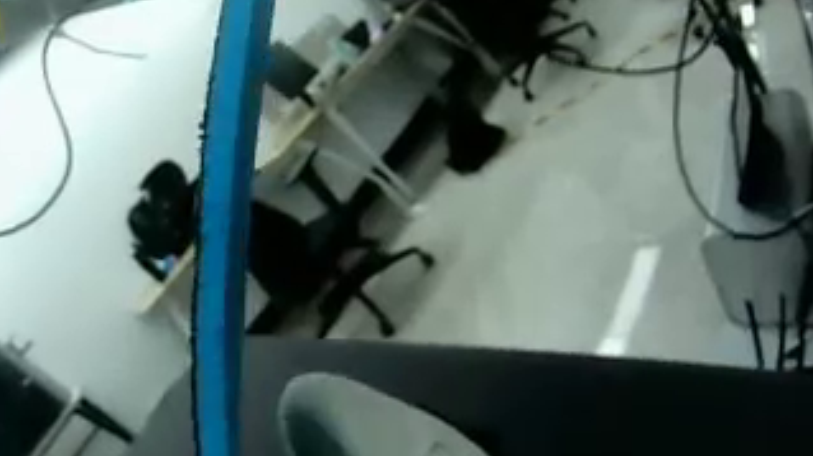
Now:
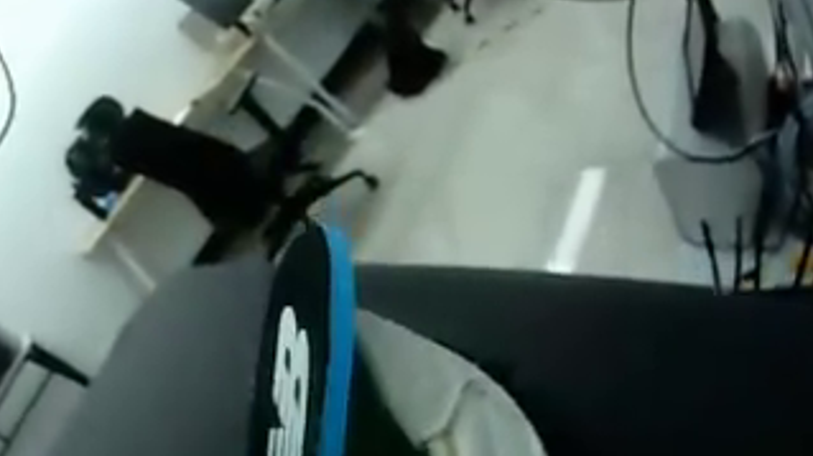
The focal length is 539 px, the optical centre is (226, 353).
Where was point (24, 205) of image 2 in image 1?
[81, 261]
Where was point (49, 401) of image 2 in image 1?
[93, 455]
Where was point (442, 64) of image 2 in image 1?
[500, 141]
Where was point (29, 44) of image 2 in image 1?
[97, 102]
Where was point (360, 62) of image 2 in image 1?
[421, 138]
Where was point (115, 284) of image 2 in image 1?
[168, 346]
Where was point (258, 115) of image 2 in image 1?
[318, 189]
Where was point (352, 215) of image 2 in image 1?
[407, 293]
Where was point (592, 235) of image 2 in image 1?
[643, 318]
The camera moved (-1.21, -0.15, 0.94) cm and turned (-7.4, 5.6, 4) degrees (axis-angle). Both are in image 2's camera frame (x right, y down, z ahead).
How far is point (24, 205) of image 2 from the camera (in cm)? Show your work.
Match in image 1: (81, 261)
Lens distortion: too large to triangulate
Estimated depth ≈ 279.8 cm
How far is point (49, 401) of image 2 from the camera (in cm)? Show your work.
Match in image 1: (93, 455)
Lens distortion: small
Without the rotation = (93, 455) rotated by (7.4, -5.6, -4) degrees = (44, 397)
Shift in x = 44 - 49 = -5 px, too small to triangulate
Estimated depth ≈ 301.4 cm
